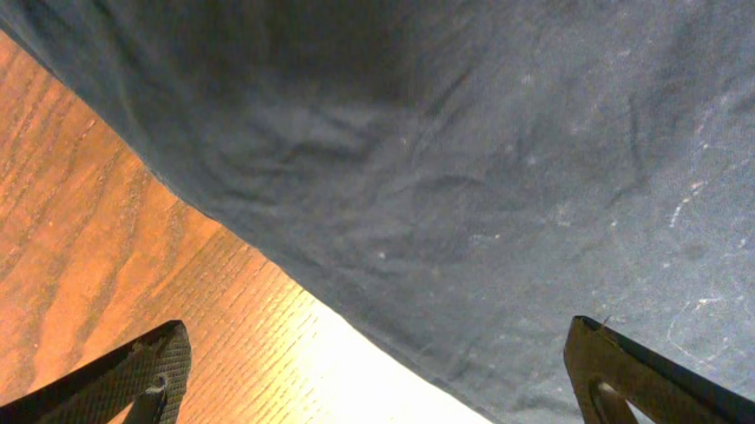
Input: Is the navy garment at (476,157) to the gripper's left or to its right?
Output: right
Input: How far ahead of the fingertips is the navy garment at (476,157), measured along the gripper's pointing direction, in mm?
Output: 103 millimetres
